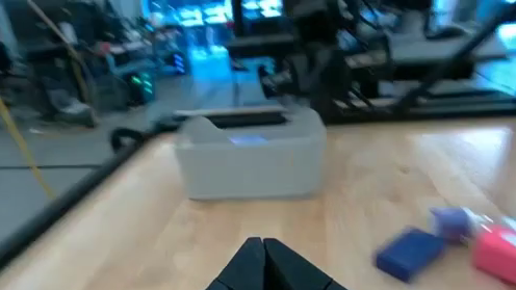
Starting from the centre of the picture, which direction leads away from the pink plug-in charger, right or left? Left
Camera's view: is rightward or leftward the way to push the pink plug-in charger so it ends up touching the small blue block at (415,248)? Leftward
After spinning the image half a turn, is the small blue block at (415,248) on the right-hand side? No
